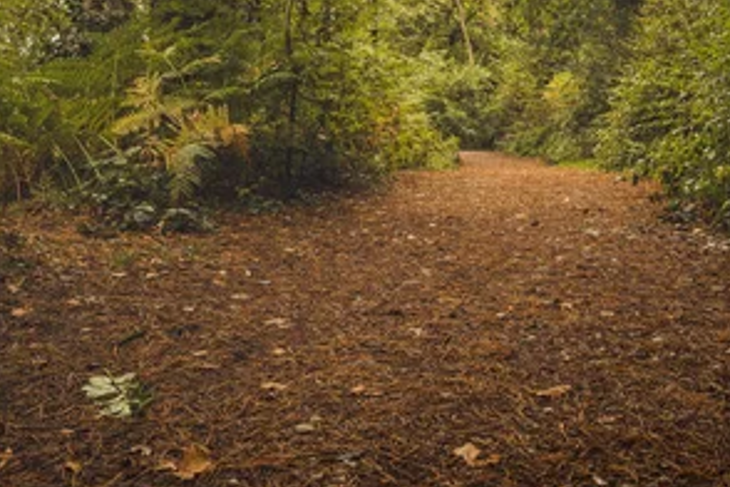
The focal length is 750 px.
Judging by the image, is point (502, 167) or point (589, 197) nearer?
point (589, 197)

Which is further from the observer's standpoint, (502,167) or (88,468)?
(502,167)

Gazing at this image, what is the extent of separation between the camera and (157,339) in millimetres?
3976

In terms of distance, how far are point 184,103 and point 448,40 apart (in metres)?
21.7

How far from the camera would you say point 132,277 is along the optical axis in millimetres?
4987

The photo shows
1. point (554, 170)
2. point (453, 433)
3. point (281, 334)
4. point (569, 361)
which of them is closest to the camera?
point (453, 433)

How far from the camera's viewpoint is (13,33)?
7248mm

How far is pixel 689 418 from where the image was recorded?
2.61 metres

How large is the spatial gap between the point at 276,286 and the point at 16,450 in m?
2.12

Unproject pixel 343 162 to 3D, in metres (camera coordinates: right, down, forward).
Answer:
(-0.19, -0.88, 8.26)

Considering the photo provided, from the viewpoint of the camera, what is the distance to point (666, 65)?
9.07 m

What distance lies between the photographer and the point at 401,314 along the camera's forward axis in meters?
4.24

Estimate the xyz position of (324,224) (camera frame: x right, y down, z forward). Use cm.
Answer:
(-32, -17, 670)

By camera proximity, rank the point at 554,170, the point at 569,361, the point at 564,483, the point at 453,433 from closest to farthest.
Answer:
the point at 564,483
the point at 453,433
the point at 569,361
the point at 554,170

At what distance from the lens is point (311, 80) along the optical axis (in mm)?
7404

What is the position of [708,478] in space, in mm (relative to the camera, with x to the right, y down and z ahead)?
(1054, 724, 2198)

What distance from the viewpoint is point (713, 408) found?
267 centimetres

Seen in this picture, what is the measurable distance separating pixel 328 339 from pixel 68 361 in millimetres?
1146

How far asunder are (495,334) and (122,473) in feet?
5.95

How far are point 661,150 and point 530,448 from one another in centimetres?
558

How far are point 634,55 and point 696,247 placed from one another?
308 inches

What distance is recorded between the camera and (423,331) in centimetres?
392

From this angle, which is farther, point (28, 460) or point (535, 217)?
point (535, 217)
